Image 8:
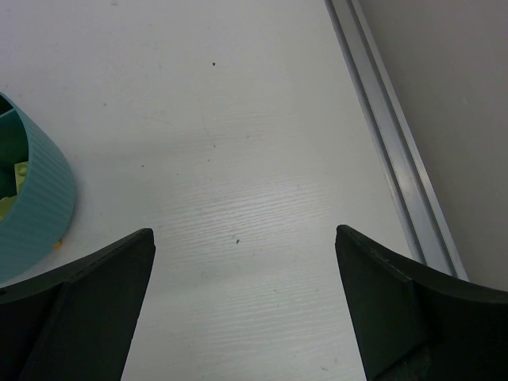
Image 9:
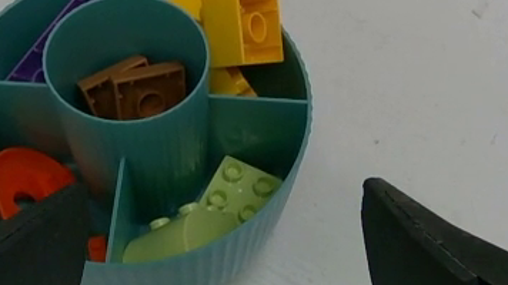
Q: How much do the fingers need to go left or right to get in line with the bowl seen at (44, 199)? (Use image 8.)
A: 14.4 cm to the left
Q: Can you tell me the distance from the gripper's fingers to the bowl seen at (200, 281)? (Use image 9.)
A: roughly 9.3 cm
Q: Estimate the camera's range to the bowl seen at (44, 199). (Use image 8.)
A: roughly 21.9 cm
